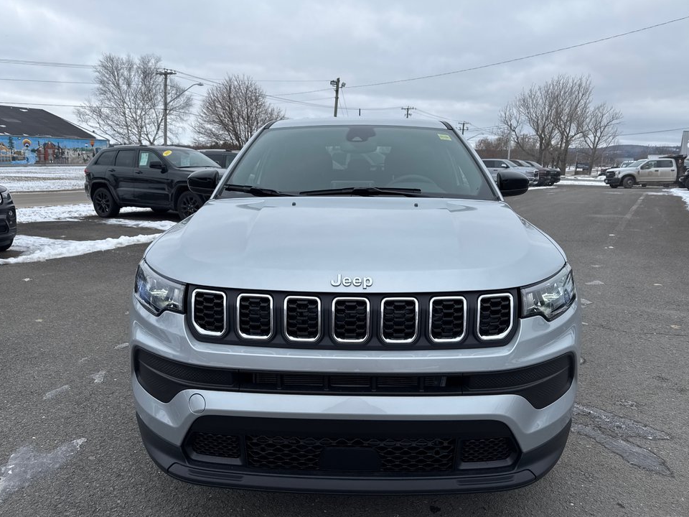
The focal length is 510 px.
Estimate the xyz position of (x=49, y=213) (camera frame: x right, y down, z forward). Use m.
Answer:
(-7.31, -1.12, 12.80)

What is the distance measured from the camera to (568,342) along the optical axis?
76.9 inches

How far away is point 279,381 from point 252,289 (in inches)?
13.0

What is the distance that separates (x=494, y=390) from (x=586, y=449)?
1.32 m

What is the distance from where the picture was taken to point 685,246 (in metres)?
9.29

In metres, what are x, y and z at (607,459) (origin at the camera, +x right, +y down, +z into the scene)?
(1.34, 1.02, 2.62)

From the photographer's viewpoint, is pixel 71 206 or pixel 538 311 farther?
pixel 71 206

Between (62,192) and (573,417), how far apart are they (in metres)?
23.9

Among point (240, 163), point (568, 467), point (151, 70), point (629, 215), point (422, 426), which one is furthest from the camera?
point (151, 70)

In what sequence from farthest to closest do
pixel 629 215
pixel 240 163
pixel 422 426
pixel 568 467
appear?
pixel 629 215
pixel 240 163
pixel 568 467
pixel 422 426

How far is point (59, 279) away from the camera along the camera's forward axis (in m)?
6.18

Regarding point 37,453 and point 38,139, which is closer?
point 37,453

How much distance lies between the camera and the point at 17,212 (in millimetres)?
12606

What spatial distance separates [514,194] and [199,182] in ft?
7.53

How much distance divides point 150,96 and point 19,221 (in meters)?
51.3

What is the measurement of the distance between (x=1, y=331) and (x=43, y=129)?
2736 inches

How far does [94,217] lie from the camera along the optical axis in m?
12.5

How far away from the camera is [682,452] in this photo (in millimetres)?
2706

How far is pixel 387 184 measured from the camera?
305cm

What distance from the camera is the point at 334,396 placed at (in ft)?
5.76

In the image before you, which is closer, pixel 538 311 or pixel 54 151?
pixel 538 311

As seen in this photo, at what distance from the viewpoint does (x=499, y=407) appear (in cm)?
176

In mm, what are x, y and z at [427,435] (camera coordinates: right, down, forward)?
(279, 594, 1731)
